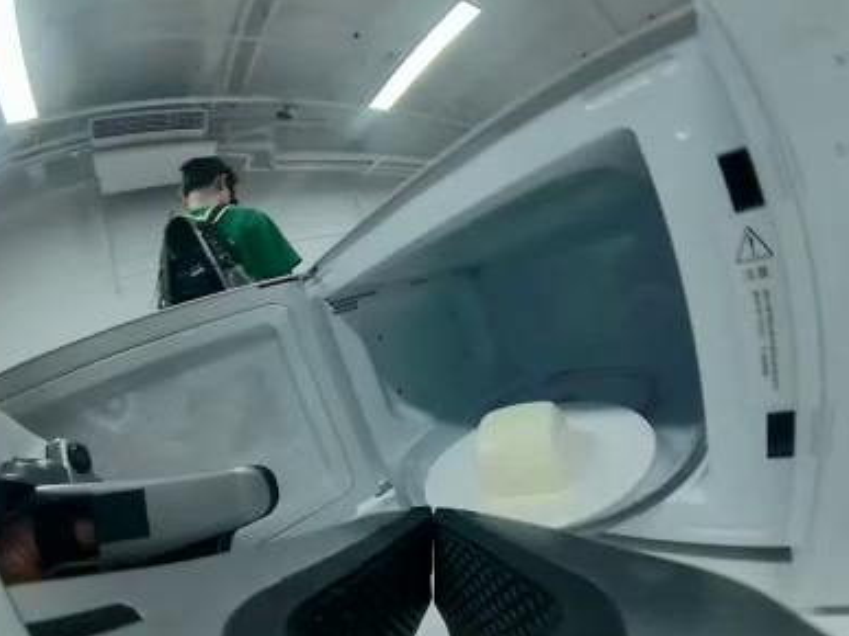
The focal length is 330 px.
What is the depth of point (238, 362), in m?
0.267
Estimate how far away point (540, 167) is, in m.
0.136
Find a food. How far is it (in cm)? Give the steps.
Location: (525, 455)
Endpoints: (477, 449), (569, 449)
Span in pixels = 569 - 477 = 92 px
Real span ≈ 5.5 cm
Depth = focal length × real span / span in pixels = 330 × 5.5 / 92 = 19.7 cm
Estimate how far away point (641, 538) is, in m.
0.170
